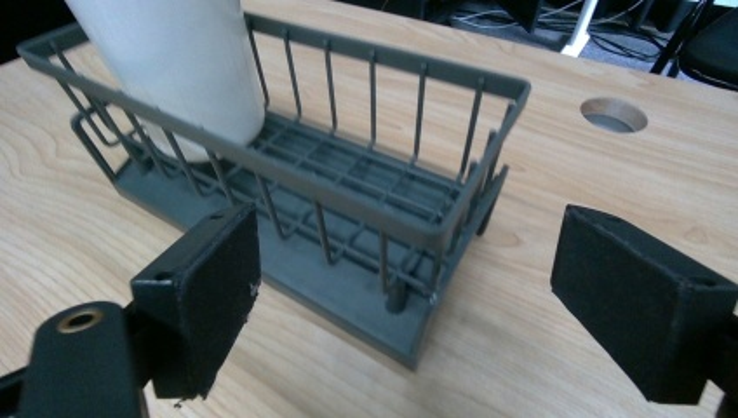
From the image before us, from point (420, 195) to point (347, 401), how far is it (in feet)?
0.347

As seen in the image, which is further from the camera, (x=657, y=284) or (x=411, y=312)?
(x=411, y=312)

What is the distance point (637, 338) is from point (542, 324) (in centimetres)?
13.3

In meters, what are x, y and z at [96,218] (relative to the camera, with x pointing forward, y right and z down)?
(0.248, -0.179, 0.007)

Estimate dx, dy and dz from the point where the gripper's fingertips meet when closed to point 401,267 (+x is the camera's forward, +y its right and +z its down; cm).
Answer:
(6.5, 0.7, 2.1)

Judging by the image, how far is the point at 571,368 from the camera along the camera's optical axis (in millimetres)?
177

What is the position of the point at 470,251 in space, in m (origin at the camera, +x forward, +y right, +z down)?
(0.223, 0.060, 0.025)

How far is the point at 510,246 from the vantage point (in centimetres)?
22.4

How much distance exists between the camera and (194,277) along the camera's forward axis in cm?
6.5

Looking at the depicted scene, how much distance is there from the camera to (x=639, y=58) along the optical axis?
4.984ft

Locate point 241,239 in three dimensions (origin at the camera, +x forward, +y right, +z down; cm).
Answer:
(8.3, -2.8, 0.7)

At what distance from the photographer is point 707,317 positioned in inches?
2.39

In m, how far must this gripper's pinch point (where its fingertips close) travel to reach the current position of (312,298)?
0.094

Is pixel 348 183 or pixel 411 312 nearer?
pixel 411 312

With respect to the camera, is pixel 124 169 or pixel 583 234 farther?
pixel 124 169

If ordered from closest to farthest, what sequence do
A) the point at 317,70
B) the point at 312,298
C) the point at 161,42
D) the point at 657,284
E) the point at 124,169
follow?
1. the point at 657,284
2. the point at 161,42
3. the point at 312,298
4. the point at 124,169
5. the point at 317,70

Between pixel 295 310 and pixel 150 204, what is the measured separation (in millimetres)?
118

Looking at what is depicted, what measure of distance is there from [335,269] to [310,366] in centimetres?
4.8

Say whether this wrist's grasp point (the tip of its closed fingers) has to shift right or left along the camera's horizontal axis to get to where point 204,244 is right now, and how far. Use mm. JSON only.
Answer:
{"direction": "left", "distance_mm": 40}

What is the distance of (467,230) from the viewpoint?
179mm

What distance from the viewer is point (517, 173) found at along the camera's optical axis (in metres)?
0.265

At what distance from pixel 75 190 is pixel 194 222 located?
11.7 cm

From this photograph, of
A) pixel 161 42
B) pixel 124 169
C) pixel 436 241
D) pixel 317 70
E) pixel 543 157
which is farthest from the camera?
pixel 317 70

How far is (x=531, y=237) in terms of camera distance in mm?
228

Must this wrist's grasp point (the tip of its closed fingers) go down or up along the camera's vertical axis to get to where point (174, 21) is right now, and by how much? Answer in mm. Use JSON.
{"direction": "up", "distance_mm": 82}

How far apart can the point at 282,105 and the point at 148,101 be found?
15.6 cm

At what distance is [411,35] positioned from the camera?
41.0 cm
